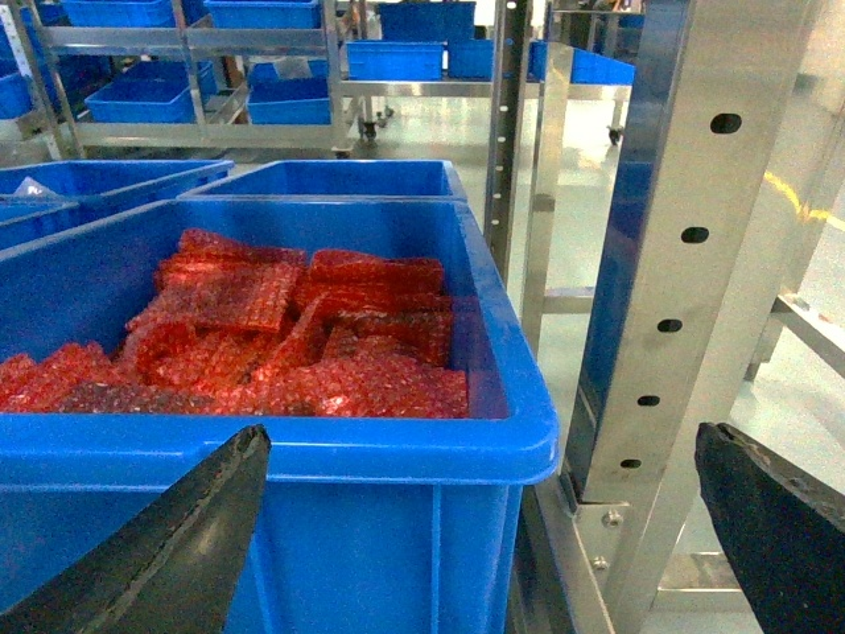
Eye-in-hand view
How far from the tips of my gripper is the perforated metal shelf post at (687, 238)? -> 19.1cm
